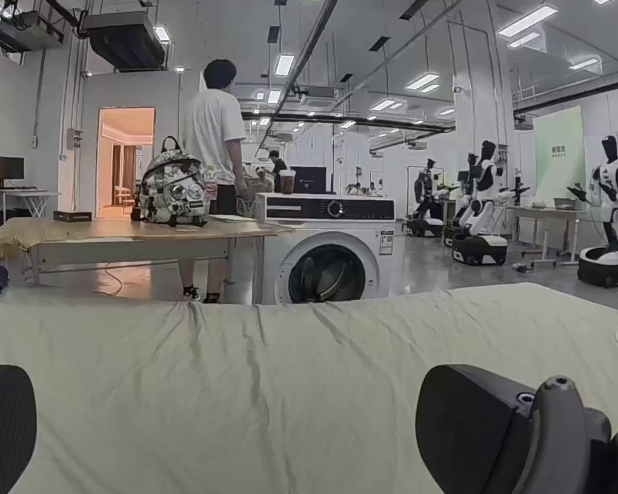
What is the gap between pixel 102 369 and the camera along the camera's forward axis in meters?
0.471

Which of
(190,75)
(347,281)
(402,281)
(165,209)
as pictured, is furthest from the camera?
(190,75)

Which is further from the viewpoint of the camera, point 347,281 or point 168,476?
point 347,281

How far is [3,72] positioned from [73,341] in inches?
238.85

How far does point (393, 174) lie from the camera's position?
25.225ft

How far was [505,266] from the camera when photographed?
418.0cm

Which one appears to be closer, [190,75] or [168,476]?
[168,476]

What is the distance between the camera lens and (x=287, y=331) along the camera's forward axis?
751mm

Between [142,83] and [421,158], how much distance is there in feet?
20.455

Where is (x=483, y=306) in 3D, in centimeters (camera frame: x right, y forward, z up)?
(50.0, 91.7, -17.5)

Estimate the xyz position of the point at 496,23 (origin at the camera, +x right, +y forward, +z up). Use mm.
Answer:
(4370, 5819, 4436)

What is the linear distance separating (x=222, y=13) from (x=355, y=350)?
8.208 meters

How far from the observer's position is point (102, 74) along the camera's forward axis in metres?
5.190

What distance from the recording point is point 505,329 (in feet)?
2.466

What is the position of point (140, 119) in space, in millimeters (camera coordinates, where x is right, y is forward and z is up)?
(-3195, 5756, 2453)

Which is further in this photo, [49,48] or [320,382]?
[49,48]

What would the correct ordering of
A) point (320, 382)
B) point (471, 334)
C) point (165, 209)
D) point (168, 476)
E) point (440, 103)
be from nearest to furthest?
point (168, 476)
point (320, 382)
point (471, 334)
point (165, 209)
point (440, 103)

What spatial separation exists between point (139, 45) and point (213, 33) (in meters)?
2.851

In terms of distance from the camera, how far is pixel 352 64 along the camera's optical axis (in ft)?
26.148

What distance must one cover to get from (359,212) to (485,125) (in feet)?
20.120

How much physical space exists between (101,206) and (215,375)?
6625 mm

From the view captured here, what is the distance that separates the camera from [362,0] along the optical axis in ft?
21.437

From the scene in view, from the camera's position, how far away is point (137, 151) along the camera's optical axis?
19.748ft
